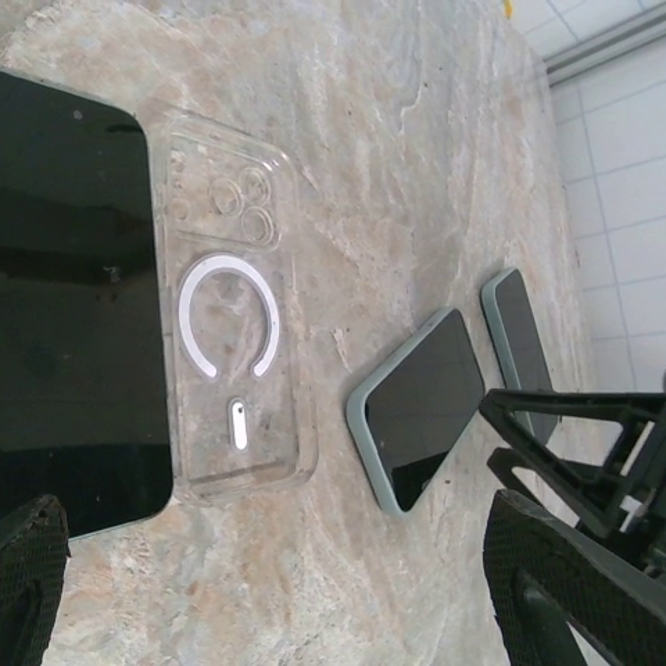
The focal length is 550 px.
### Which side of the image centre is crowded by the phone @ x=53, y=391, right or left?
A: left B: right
A

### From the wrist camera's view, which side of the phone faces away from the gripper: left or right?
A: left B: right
A

